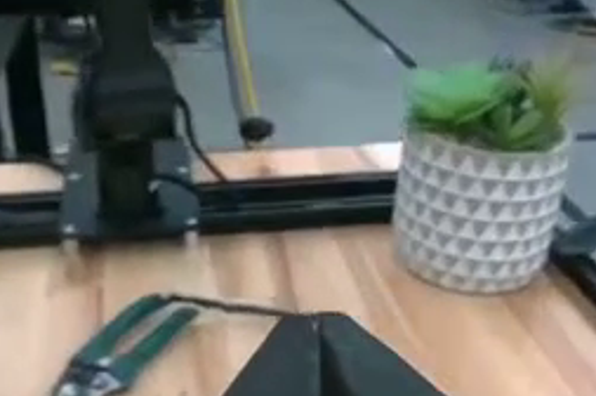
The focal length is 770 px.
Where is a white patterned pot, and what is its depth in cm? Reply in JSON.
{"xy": [474, 196], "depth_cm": 58.0}
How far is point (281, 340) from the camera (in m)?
0.094
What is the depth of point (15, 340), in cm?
56.6
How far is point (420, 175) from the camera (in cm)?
61.1
